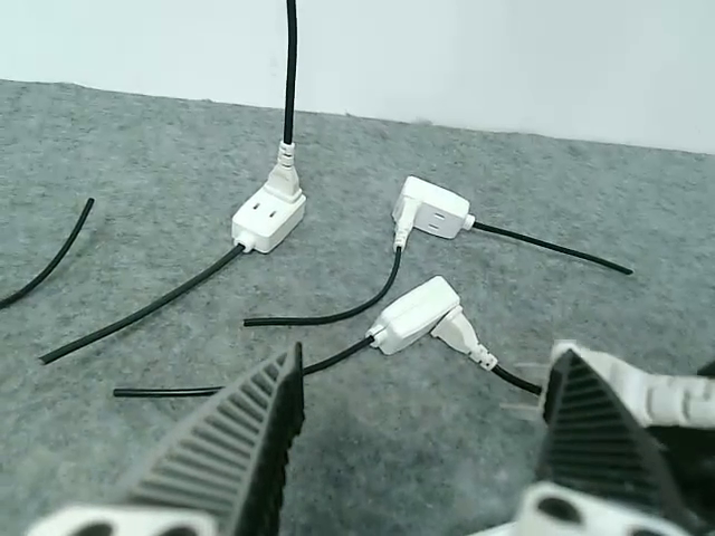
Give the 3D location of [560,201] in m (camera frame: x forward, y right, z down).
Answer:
(0.383, 0.155, -0.052)

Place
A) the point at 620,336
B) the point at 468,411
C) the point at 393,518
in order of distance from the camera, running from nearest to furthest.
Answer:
the point at 393,518
the point at 468,411
the point at 620,336

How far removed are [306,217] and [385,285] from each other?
0.069 m

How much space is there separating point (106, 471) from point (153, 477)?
0.480ft

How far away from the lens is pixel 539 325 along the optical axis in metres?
0.300

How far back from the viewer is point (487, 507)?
8.90 inches

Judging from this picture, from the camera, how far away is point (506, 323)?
0.966 feet

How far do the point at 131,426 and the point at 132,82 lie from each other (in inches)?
11.19

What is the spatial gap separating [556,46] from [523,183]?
5.53 inches

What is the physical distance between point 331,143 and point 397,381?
195 mm

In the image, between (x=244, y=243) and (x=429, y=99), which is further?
(x=429, y=99)

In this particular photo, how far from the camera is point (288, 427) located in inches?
4.45

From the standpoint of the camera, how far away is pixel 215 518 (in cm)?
7.6

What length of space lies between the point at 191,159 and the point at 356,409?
19.7 cm

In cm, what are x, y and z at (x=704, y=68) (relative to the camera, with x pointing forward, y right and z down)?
(45.2, 31.4, -18.2)

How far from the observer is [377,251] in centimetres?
31.1

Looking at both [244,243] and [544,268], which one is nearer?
[244,243]

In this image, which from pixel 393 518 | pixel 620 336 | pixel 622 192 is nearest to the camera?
pixel 393 518

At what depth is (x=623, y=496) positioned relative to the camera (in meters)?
0.073

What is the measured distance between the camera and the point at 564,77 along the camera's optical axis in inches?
17.84

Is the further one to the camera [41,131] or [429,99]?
[429,99]

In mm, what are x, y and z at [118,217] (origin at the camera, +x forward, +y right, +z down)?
(286, -133, -30)

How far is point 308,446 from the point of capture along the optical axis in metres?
0.224
